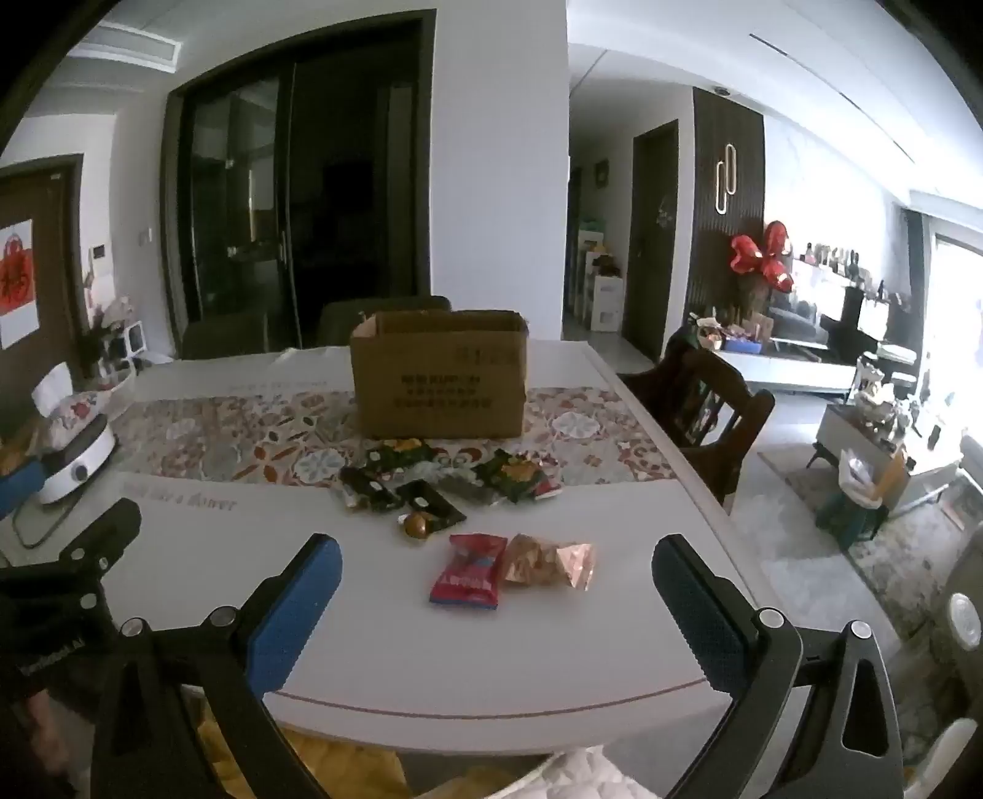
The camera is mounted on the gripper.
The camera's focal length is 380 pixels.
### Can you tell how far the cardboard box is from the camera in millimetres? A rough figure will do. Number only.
481

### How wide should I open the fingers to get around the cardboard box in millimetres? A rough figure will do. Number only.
227

